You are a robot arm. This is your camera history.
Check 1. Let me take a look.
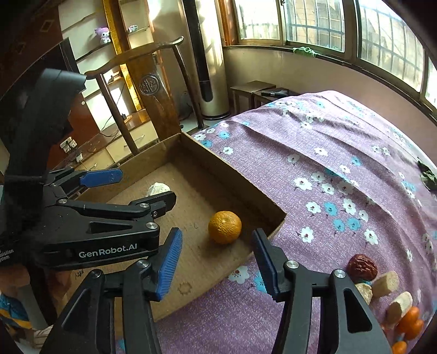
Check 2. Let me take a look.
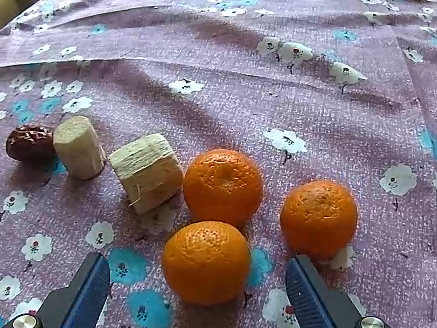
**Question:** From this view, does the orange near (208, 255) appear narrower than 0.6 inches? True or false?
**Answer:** False

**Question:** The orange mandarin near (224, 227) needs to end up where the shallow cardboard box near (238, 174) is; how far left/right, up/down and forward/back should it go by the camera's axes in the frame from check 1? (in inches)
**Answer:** Right by 1 inch, up by 2 inches, forward by 1 inch

